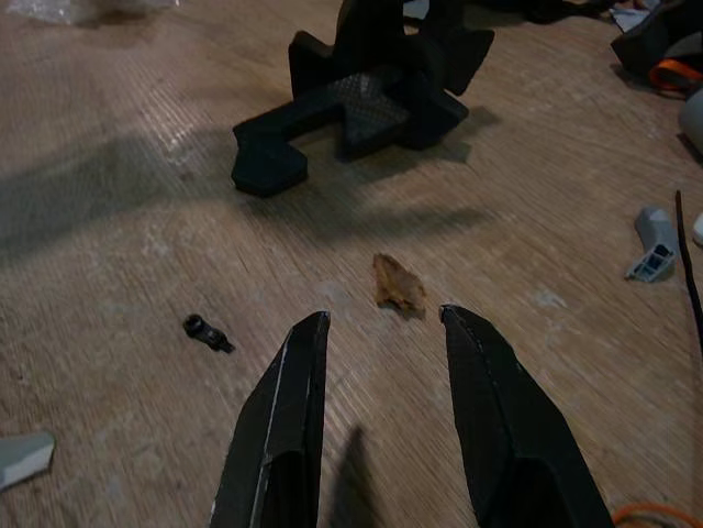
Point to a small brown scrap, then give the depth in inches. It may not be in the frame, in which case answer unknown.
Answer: (398, 282), 7.0 inches
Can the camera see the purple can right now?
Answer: No
